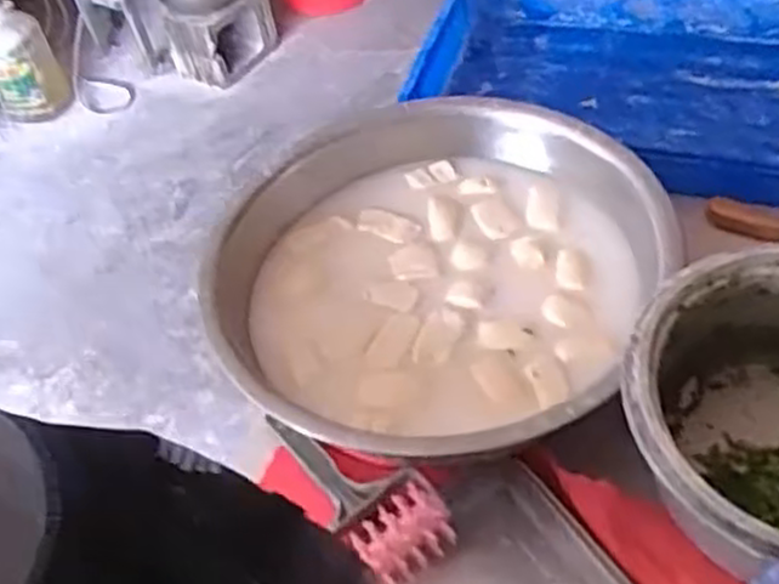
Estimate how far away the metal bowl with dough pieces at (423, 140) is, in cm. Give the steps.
Edge pixels: (200, 266), (683, 266)
Physical size ~ 41.0 cm
Size in pixels = 683 - 200 = 483 px
Focal length ~ 910 px
Depth = focal length * physical size / size in pixels = 910 * 41.0 / 483 = 77.2 cm
